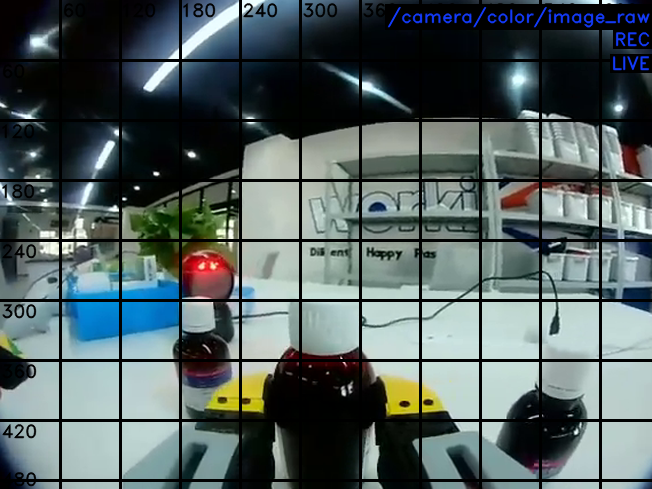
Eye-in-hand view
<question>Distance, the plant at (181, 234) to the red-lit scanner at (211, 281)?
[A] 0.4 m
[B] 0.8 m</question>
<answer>[A]</answer>
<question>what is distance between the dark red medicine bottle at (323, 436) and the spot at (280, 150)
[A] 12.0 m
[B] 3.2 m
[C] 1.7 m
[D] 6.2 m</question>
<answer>[B]</answer>
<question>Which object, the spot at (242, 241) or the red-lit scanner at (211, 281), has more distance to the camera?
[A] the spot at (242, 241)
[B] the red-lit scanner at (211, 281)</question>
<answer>[A]</answer>
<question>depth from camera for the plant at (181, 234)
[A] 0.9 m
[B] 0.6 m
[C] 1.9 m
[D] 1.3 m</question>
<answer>[B]</answer>
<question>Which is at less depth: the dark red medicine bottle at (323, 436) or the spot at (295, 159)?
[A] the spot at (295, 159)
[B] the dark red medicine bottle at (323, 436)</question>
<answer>[B]</answer>
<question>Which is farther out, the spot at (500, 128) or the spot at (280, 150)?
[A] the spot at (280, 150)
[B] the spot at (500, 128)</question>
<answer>[A]</answer>
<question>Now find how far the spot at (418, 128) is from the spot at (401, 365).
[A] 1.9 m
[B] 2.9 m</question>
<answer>[B]</answer>
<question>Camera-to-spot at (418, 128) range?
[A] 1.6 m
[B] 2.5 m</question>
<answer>[B]</answer>
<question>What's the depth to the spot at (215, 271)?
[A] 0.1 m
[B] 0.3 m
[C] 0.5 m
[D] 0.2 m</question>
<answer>[B]</answer>
